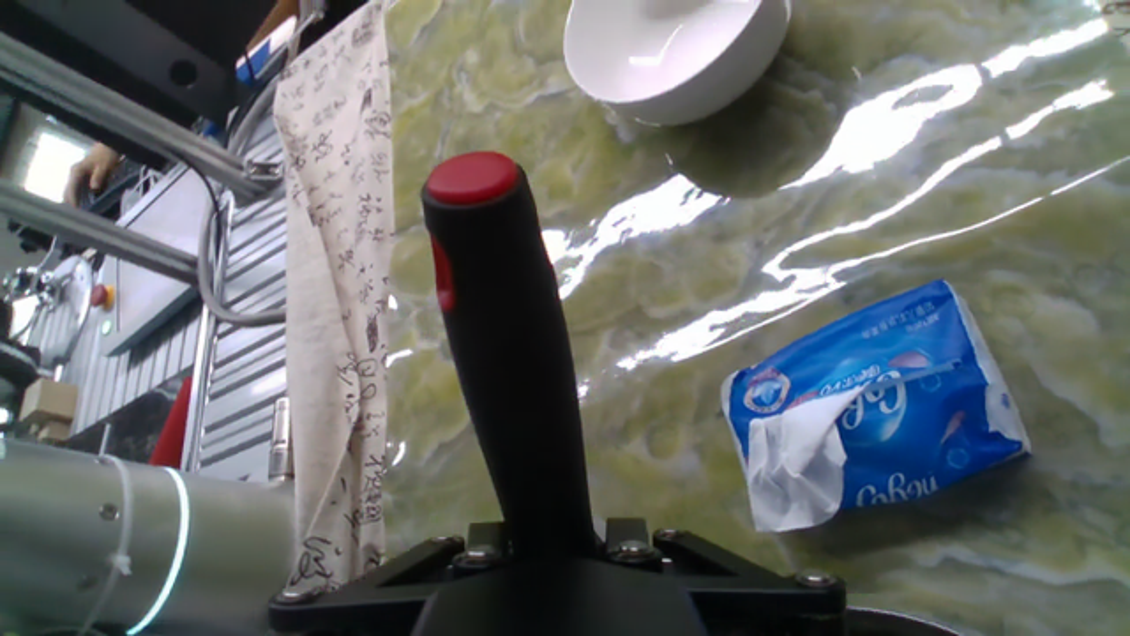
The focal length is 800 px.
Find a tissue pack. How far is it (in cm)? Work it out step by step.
Position in the image: (873, 414)
Opposite edges: (744, 465), (993, 360)
Size in the image = sqrt((993 - 744)**2 + (465 - 360)**2) = 270 px
Real size ~ 14.2 cm
Distance from the camera = focal length * real size / size in the image = 800 * 14.2 / 270 = 42.1 cm
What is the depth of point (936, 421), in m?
0.41
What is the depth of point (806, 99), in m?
0.58
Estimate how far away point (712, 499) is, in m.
0.52
